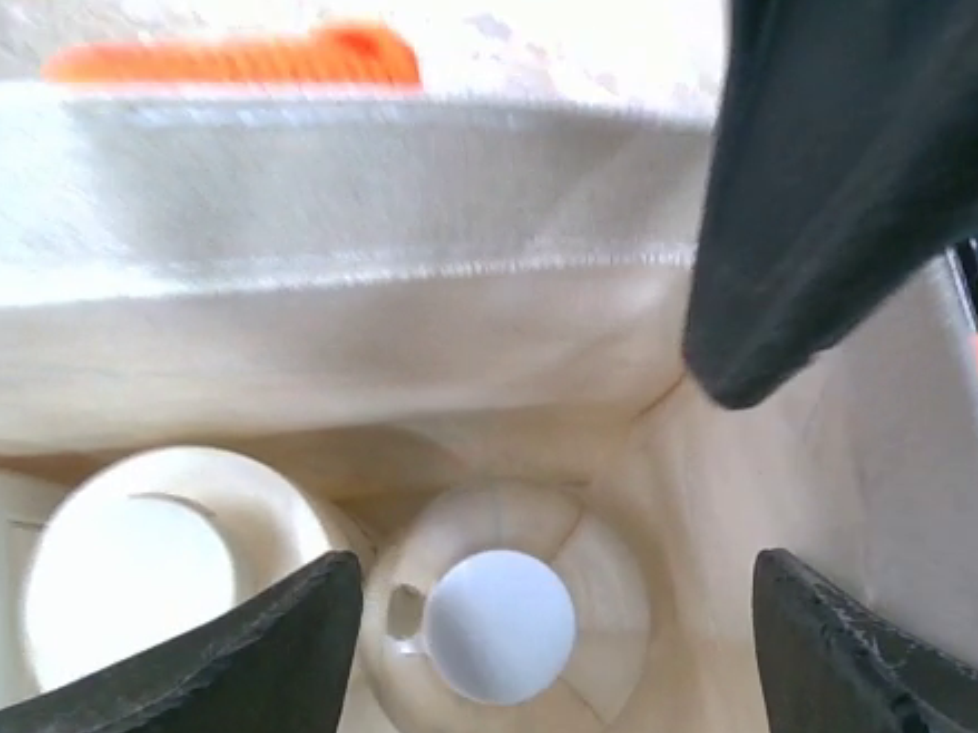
**How far ahead, along the approach direction, is the white bottle located at <179, 531> from the gripper fingers, in m?**
0.022 m

**What is the lateral distance, with direction, from the gripper tips to the white bottle located at <179, 531>?
1) left: 0.079 m 2) right: 0.079 m**
1)

**Is the robot's tool lined up with the canvas bag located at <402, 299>, allowing 0.021 m of error?
1) Yes 2) No**
2)

**Along the gripper's forward direction, how far do the fingertips have left to the canvas bag?
1) 0.044 m 2) 0.021 m**
2)

